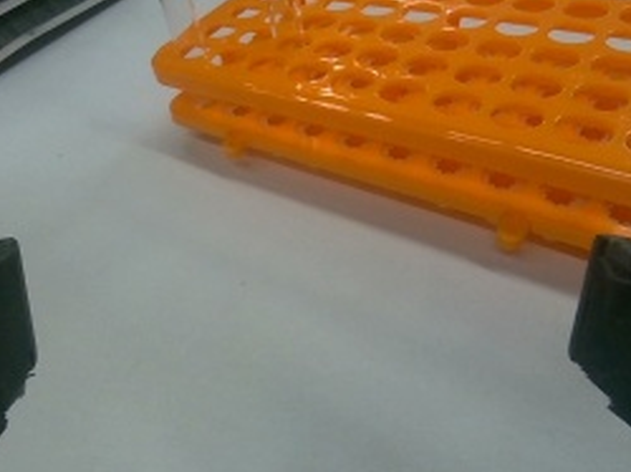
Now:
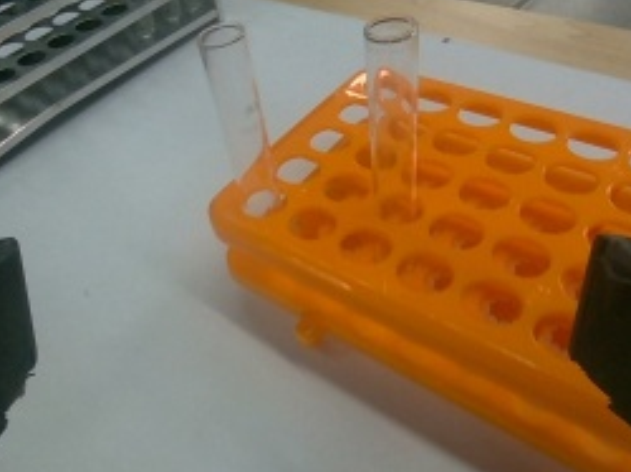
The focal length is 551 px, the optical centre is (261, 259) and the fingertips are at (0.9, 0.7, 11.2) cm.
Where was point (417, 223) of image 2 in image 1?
[306, 47]
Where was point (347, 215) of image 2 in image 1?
[257, 51]
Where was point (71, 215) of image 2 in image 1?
[47, 109]
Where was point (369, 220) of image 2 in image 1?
[271, 51]
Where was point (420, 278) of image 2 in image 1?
[302, 75]
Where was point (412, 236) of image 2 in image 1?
[302, 54]
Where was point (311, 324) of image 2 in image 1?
[234, 140]
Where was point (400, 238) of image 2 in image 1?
[293, 57]
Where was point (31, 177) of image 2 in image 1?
[11, 89]
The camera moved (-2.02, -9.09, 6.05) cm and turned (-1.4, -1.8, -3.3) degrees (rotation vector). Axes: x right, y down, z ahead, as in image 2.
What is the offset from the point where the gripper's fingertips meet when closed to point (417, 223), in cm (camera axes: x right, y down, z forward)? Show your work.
In image 1: (306, 47)
Lens distortion: small
With the camera's turn undone = (306, 47) rotated by (1.4, 1.8, 3.3) degrees = (337, 34)
Shift in y = 34 - 223 = -189 px
Pixels from centre = 34 - 259 = -225 px
Depth = (focal length * move down - pixels from centre * move ahead) / shift = (551 * (-9.09) - (-225) * 6.05) / (-189) = (-5008.59 - (-1361.25)) / (-189) = -3647.34 / (-189) = 19.3 cm
Right of the camera = (x - centre x) * depth / focal length = (417 - 261) * 19.3 / 551 = 5.5 cm
Down from the camera = (y - centre y) * depth / focal length = (223 - 259) * 19.3 / 551 = -1.3 cm
From the fingertips = (right, down, depth) - fingertips = (5.5, -1.3, 19.3) - (0.9, 0.7, 11.2) = (4.6, -2.0, 8.1) cm
Between the fingers? no
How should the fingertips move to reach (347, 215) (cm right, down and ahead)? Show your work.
In image 1: (257, 51)
Lens distortion: small
With the camera's turn undone = (257, 51) rotated by (1.4, 1.8, 3.3) degrees = (287, 36)
Shift in y = 36 - 215 = -179 px
Pixels from centre = 36 - 259 = -223 px
Depth = (focal length * move down - pixels from centre * move ahead) / shift = (551 * (-9.09) - (-223) * 6.05) / (-179) = (-5008.59 - (-1349.15)) / (-179) = -3659.44 / (-179) = 20.4 cm
Right of the camera = (x - centre x) * depth / focal length = (347 - 261) * 20.4 / 551 = 3.2 cm
Down from the camera = (y - centre y) * depth / focal length = (215 - 259) * 20.4 / 551 = -1.6 cm
From the fingertips = (right, down, depth) - fingertips = (3.2, -1.6, 20.4) - (0.9, 0.7, 11.2) = (2.3, -2.3, 9.2) cm
Between the fingers? no
